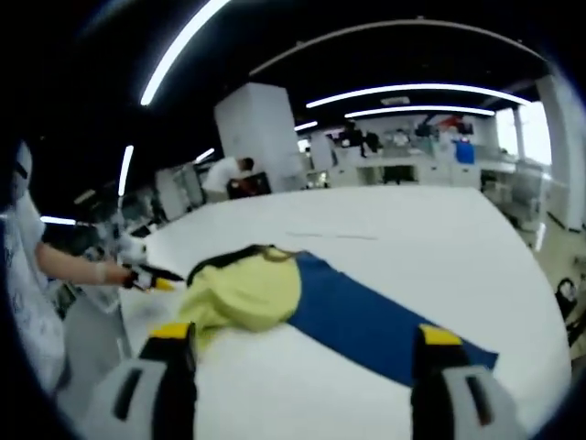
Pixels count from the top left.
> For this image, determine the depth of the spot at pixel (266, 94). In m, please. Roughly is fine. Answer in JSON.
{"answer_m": 2.66}
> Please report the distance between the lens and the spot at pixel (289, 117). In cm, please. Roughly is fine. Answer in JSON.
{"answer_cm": 316}
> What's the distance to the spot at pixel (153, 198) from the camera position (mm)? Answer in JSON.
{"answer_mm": 4393}
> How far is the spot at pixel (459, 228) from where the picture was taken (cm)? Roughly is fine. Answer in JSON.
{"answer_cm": 41}
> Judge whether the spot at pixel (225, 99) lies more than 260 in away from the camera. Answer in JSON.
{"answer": false}
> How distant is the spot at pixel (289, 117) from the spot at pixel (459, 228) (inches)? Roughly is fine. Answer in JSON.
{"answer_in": 142}
